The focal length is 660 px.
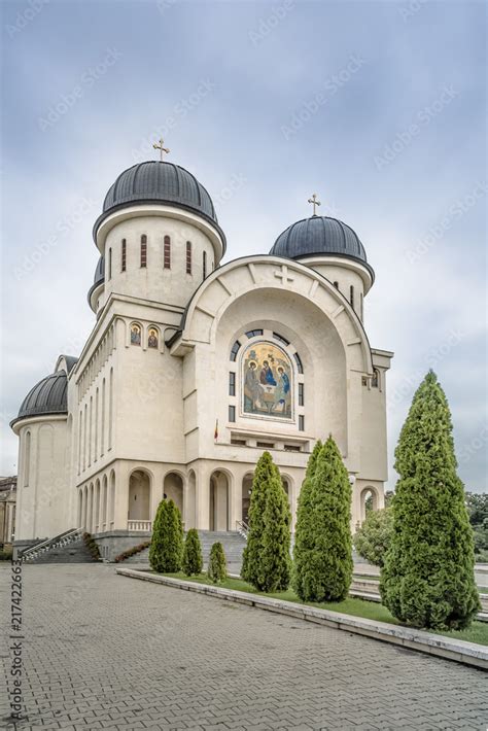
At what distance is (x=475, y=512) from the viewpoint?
30.1 m

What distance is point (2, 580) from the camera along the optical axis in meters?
18.7

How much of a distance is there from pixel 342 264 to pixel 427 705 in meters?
34.8

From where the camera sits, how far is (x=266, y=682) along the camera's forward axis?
6180 mm

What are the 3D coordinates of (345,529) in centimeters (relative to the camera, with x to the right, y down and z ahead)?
(176, 285, 1145)

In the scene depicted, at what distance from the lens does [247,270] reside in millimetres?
31453

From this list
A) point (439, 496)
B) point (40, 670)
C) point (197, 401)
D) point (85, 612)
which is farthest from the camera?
point (197, 401)

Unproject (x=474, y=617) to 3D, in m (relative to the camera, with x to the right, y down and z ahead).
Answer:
(2.88, 3.15, 8.28)

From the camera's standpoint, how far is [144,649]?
772cm

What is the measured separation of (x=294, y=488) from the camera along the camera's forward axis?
3100 centimetres

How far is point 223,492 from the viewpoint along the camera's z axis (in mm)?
32125

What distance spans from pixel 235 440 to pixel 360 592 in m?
19.3

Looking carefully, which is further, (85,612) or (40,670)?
(85,612)

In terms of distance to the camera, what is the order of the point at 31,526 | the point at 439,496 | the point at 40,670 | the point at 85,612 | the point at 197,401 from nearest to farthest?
the point at 40,670 < the point at 439,496 < the point at 85,612 < the point at 197,401 < the point at 31,526

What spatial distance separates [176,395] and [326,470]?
19347mm

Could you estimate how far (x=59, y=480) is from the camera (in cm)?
4150

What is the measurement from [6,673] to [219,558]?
8.52 meters

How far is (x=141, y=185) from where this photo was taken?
1336 inches

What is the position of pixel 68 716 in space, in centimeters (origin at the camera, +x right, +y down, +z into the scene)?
(-136, 272, 513)

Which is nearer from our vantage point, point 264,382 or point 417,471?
point 417,471

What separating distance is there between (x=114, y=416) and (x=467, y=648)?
23524 millimetres

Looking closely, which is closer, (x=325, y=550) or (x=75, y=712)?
(x=75, y=712)

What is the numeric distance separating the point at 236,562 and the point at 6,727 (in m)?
20.5
